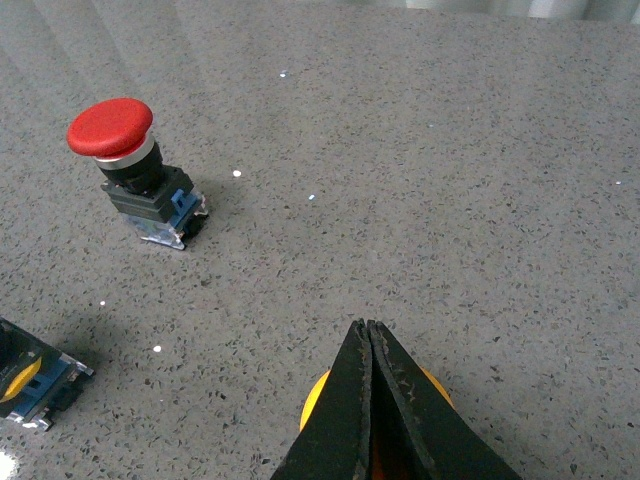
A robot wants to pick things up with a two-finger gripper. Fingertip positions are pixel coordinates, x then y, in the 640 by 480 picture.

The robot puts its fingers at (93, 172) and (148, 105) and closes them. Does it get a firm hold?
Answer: No

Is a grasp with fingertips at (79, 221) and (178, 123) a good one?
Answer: Yes

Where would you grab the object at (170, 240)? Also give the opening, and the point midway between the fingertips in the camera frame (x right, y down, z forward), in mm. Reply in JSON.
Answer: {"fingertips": [[79, 197], [191, 140]], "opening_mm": 61, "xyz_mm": [-94, -39, 203]}

